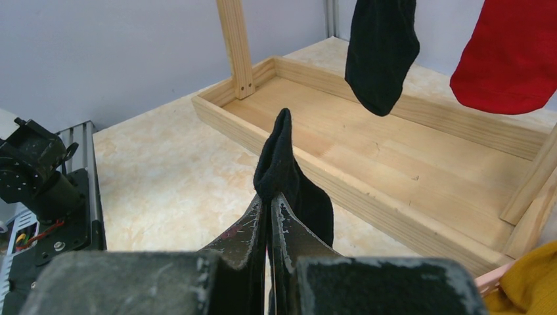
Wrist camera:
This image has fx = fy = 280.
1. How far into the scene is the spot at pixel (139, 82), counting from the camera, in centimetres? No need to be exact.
70 centimetres.
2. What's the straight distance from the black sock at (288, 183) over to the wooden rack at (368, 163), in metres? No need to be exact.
0.31 metres.
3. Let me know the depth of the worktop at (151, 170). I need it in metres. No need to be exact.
0.51 metres.
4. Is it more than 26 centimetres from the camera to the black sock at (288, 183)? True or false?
False.
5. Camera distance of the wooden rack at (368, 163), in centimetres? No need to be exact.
43 centimetres.
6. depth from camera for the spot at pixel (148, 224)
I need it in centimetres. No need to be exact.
42 centimetres.
